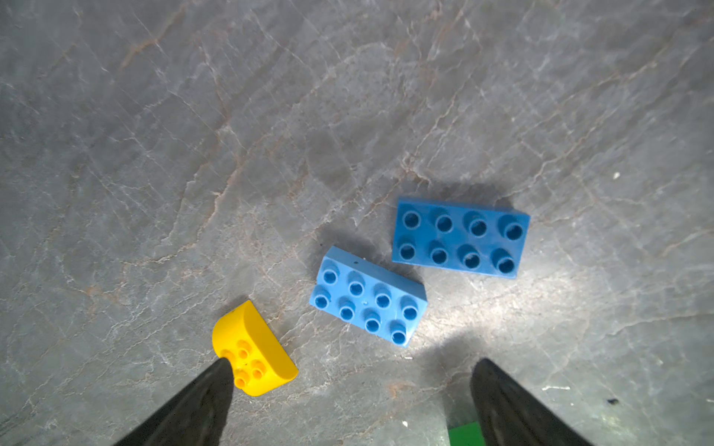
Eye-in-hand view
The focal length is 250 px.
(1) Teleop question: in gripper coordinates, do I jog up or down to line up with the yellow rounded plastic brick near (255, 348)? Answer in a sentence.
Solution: In the tool frame, pointing straight at the yellow rounded plastic brick near (255, 348) requires the gripper to move down.
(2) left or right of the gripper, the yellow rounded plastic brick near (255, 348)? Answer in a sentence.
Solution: The yellow rounded plastic brick near (255, 348) is positioned to the gripper's left.
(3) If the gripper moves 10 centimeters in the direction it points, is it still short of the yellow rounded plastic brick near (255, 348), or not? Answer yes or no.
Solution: no
